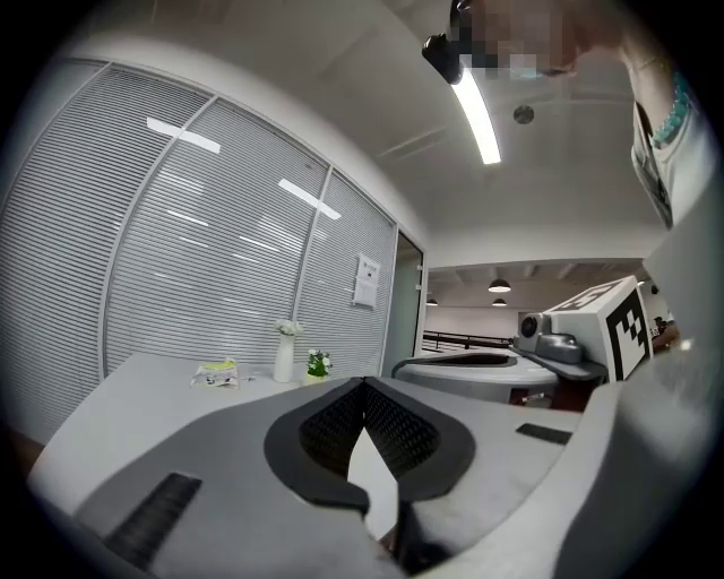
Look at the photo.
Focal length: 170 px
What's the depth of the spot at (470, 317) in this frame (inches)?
Looks like 186.3 inches.
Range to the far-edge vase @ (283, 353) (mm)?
The far-edge vase @ (283, 353) sits about 757 millimeters away.
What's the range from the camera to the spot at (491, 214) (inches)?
The depth is 90.5 inches.
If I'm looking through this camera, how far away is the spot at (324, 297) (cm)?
About 132.7 centimeters from the camera.
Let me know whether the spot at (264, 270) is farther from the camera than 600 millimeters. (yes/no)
yes
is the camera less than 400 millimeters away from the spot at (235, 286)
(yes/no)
no
